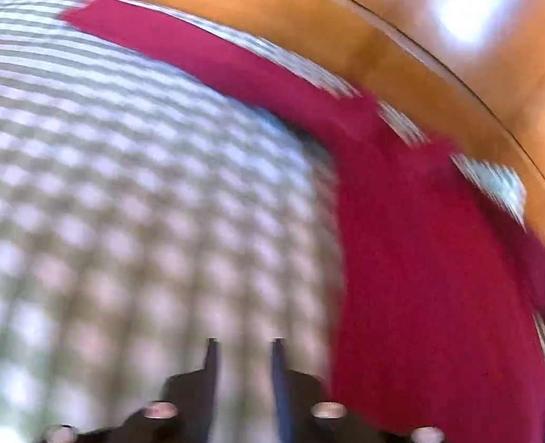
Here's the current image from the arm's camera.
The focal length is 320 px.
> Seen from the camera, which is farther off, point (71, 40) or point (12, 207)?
Point (71, 40).
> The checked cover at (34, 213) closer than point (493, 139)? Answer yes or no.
Yes.
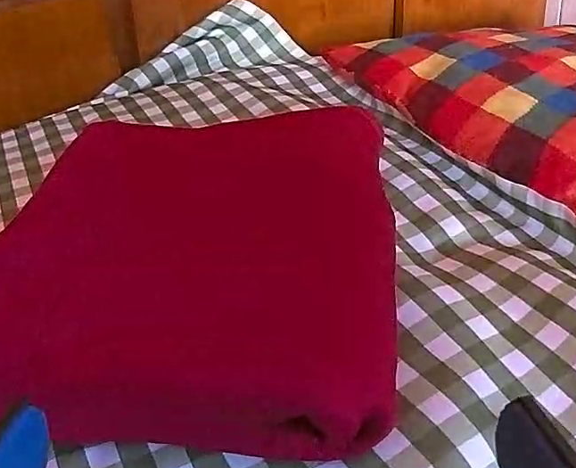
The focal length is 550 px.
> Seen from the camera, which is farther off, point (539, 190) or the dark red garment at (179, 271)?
Point (539, 190).
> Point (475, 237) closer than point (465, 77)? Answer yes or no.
Yes.
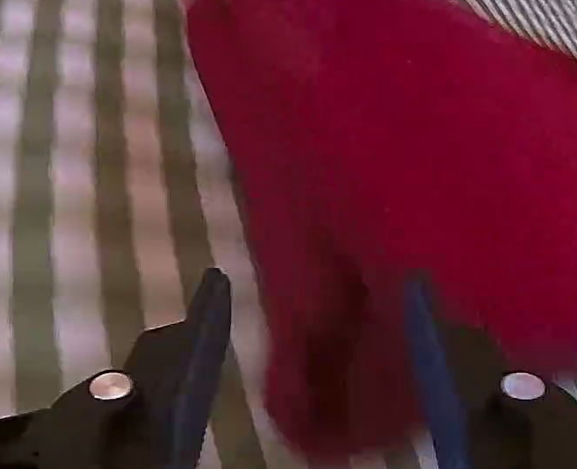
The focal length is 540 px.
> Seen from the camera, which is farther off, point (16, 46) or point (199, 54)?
Point (199, 54).
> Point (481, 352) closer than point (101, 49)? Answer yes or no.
Yes.
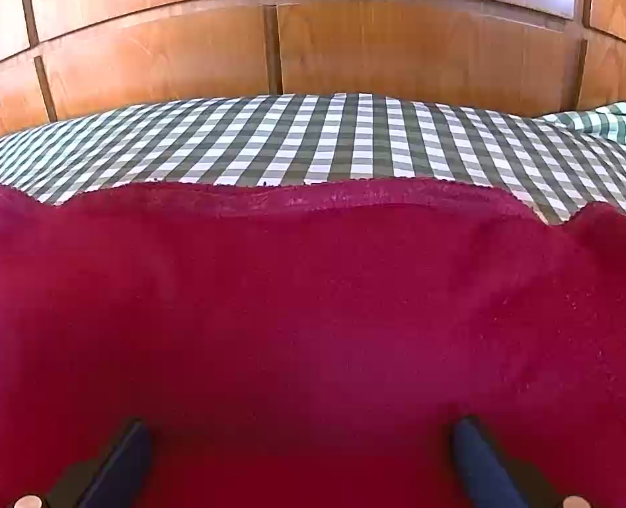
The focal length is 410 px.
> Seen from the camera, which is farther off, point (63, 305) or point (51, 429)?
Point (63, 305).
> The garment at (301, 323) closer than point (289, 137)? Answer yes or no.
Yes.
